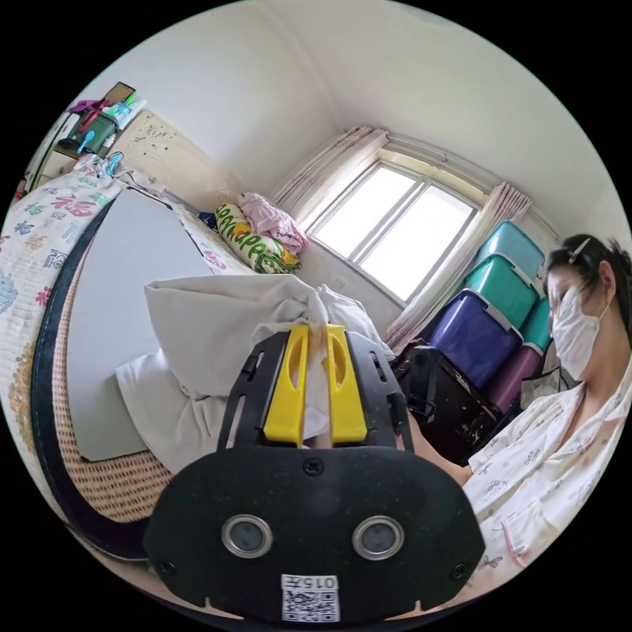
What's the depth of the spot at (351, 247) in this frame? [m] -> 2.245 metres
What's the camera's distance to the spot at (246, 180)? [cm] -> 210.2 centimetres
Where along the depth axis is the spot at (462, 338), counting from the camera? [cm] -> 84.3 centimetres
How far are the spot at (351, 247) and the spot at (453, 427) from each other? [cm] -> 215.6 centimetres
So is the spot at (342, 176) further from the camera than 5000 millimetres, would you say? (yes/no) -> No
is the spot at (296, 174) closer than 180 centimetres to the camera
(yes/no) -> No
